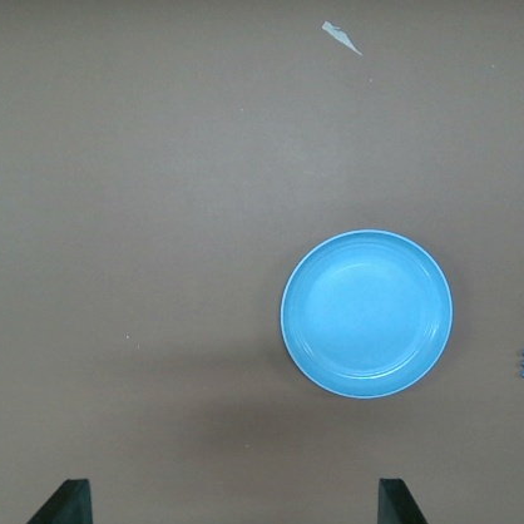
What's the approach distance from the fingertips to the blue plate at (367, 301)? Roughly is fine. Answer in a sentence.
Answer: Measured along the approach axis, the fingertips are short of the blue plate at (367, 301) by 41 centimetres.
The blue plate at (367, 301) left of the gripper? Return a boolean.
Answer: false
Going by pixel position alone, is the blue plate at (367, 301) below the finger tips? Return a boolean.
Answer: False.
